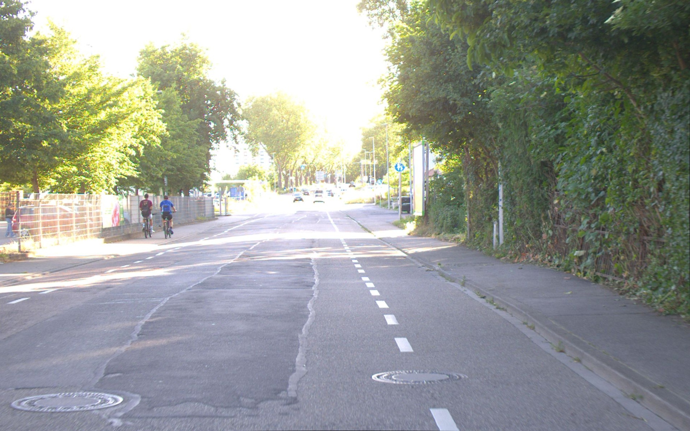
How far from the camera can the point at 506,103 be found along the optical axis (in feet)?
79.3

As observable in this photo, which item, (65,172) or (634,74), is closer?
(634,74)

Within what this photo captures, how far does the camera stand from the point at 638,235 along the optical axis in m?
16.4

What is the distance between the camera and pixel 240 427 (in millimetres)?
7833

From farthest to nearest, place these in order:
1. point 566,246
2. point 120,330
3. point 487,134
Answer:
1. point 487,134
2. point 566,246
3. point 120,330

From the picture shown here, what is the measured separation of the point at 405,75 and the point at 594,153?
34.8 feet

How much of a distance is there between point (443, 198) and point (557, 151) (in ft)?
76.7

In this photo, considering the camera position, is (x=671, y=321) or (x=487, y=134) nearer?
(x=671, y=321)

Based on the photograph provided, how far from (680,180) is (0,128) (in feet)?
71.2

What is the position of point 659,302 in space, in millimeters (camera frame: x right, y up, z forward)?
(3655, -1049, 14182)

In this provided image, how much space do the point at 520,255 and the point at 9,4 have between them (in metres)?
13.8

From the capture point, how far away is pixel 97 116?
3707 cm

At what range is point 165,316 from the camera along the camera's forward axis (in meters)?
14.5

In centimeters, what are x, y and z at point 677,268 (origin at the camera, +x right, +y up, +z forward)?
(388, -66, 1429)

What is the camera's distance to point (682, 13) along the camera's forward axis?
11.6 metres

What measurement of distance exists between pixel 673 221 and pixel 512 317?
2.22 m

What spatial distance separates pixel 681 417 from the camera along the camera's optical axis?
8.05m

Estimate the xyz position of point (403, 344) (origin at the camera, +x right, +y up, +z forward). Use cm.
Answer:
(59, -129, 1198)

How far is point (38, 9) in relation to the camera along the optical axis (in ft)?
102

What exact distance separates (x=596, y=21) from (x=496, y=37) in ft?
3.99

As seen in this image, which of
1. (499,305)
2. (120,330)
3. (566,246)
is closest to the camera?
(120,330)

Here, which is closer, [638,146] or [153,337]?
[153,337]

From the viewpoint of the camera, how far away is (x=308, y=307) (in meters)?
15.3
